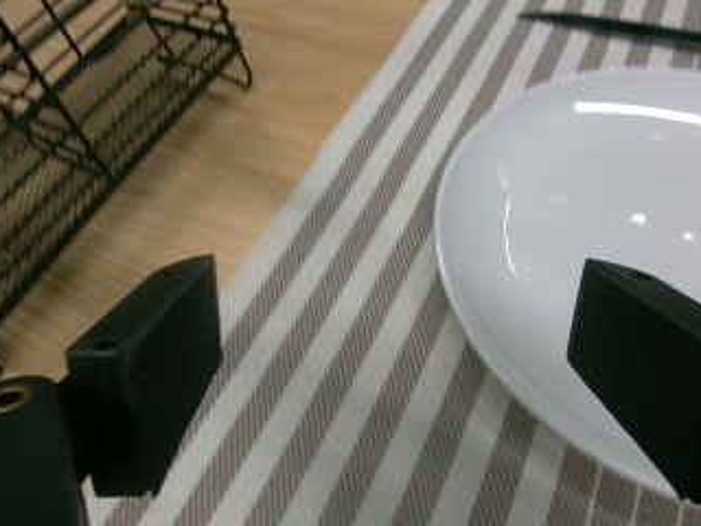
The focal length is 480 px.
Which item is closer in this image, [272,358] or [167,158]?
[272,358]

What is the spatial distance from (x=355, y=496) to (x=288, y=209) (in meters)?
0.132

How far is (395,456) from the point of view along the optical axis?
0.172 m

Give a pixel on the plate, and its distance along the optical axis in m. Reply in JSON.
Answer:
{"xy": [651, 207], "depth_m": 0.215}

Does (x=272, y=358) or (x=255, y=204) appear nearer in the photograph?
(x=272, y=358)

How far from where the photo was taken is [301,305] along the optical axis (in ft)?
0.679

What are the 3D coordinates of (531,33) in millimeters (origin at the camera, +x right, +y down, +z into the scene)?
(110, -140, 289)

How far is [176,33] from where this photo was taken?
0.311 metres

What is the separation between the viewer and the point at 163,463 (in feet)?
0.239

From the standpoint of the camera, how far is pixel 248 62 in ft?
0.981

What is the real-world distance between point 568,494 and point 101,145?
0.281m

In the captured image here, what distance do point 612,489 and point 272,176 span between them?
19.7 centimetres

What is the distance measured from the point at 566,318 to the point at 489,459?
0.064 metres

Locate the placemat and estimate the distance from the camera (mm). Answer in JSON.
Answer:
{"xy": [377, 362], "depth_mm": 190}

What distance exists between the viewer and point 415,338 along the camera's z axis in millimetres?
194

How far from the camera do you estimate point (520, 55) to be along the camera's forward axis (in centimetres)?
27.9

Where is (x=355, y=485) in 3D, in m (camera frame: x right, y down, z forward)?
(0.002, 0.079, 0.168)

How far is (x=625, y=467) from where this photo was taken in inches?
5.77

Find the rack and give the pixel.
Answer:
(25, 141)

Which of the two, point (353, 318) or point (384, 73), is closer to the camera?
point (353, 318)
